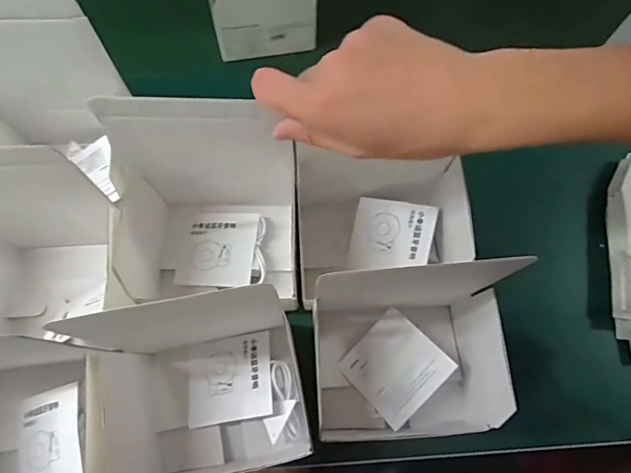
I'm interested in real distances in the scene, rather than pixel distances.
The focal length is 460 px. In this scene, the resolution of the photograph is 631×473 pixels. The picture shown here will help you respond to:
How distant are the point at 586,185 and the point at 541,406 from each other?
0.241m

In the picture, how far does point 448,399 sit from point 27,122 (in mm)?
508

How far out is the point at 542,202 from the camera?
50.5 cm

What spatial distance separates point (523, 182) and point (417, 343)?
0.225 metres

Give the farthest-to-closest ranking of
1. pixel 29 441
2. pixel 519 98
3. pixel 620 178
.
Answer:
pixel 620 178 → pixel 29 441 → pixel 519 98

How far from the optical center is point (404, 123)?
28.3 centimetres

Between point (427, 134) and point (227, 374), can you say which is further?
point (227, 374)

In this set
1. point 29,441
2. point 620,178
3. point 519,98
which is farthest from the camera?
point 620,178

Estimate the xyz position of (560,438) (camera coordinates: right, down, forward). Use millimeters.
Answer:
(242, 200, 447)

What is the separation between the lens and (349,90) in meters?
0.275

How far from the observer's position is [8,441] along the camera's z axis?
16.67 inches

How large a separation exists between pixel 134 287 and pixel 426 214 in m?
0.281

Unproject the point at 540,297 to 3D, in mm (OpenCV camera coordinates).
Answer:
(240, 65, 485)

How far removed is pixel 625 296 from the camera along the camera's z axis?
45.5cm

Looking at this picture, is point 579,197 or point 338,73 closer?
point 338,73

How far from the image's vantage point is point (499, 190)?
51.0 cm

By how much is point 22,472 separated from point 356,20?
0.767 metres

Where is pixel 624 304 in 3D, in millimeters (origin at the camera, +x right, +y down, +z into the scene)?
(307, 67, 452)

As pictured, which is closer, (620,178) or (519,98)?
(519,98)

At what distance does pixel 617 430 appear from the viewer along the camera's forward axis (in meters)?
0.444

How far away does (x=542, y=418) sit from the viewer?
45.5cm

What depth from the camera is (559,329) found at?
0.476 m

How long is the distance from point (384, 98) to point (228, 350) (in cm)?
28.8
